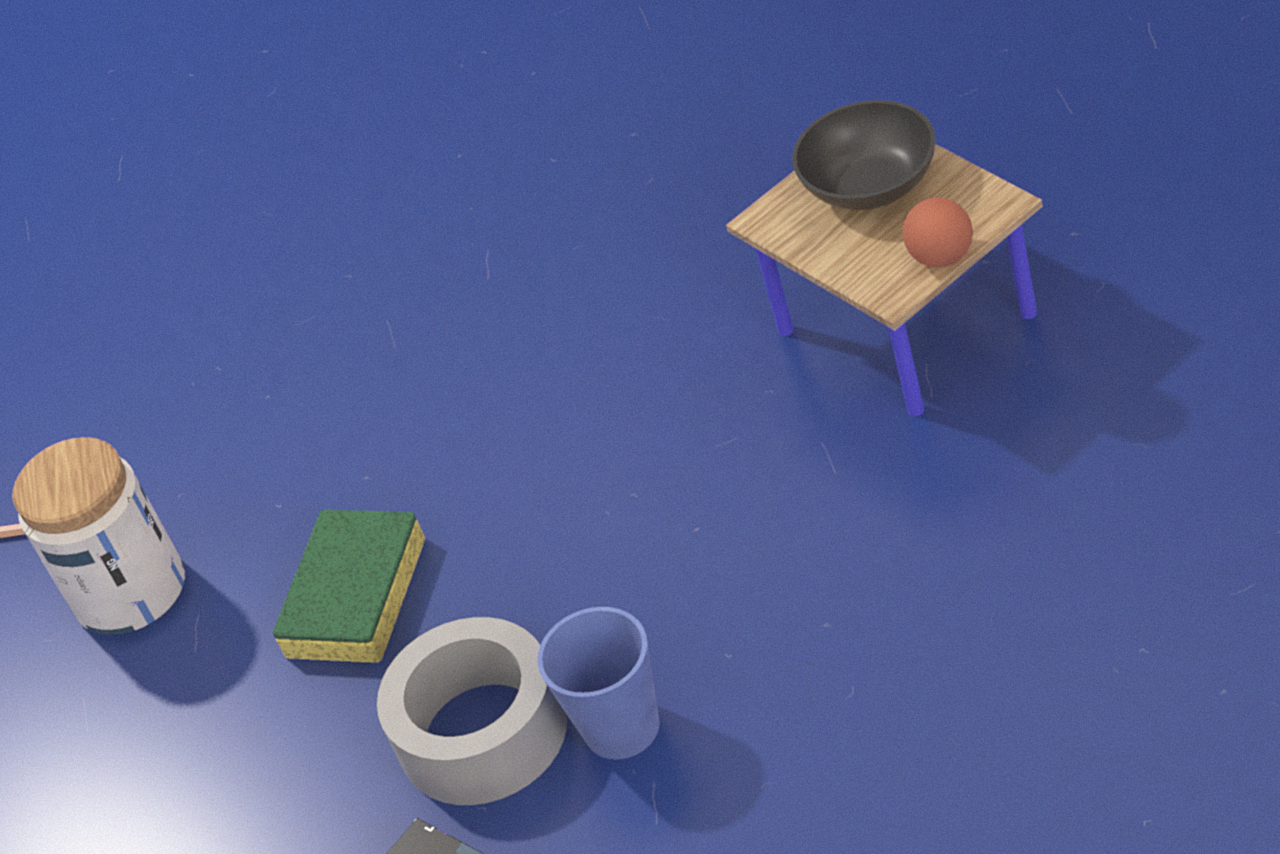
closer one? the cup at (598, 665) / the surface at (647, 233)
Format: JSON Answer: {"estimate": "cup at (598, 665)"}
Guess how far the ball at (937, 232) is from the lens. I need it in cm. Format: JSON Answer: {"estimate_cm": 172}
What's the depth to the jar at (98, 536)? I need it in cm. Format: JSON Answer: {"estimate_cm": 177}
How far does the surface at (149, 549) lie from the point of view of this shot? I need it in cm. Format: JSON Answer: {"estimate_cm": 181}
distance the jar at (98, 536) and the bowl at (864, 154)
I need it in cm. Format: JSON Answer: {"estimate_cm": 57}
